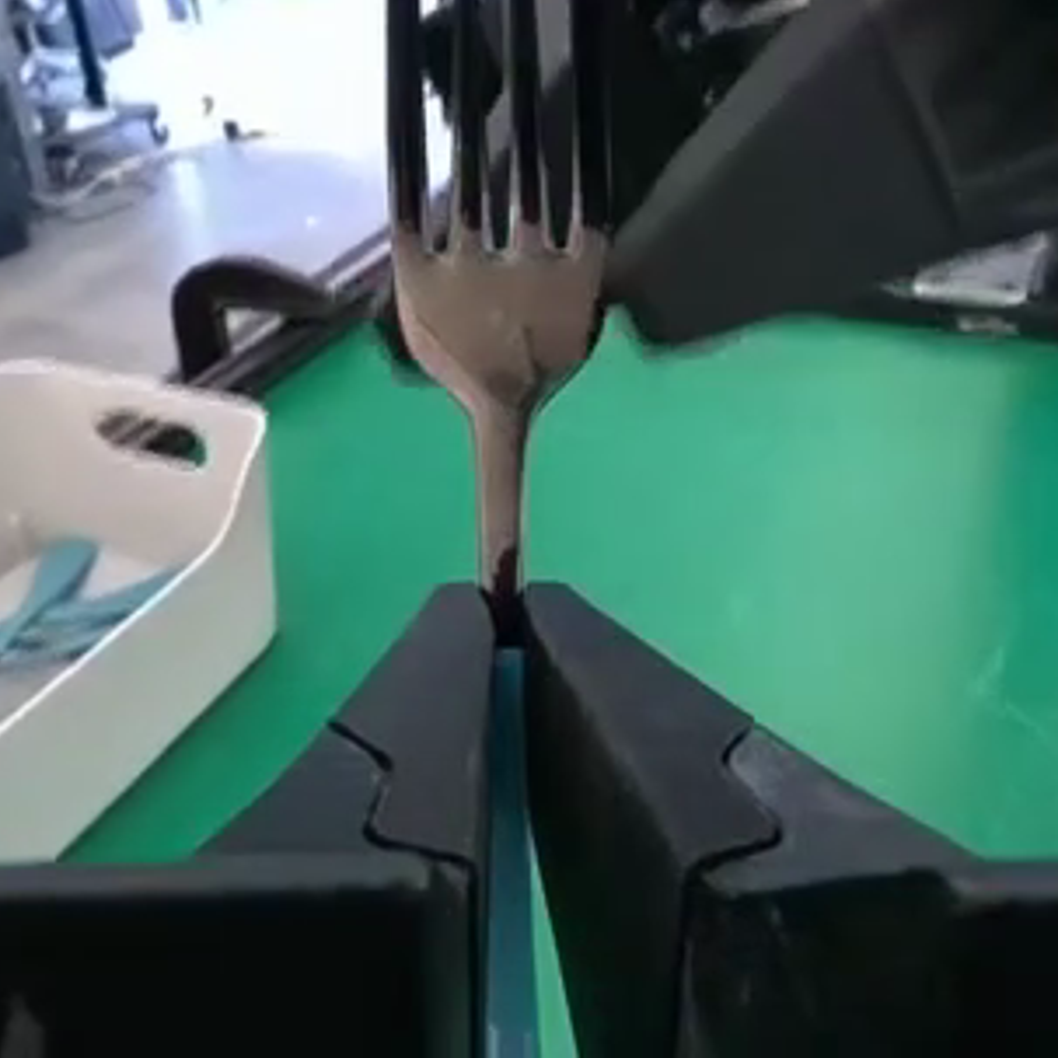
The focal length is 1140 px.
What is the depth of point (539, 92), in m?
0.102
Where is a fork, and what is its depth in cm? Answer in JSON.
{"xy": [497, 284], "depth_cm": 10.3}
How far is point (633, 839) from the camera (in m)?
0.068
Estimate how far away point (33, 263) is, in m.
3.475
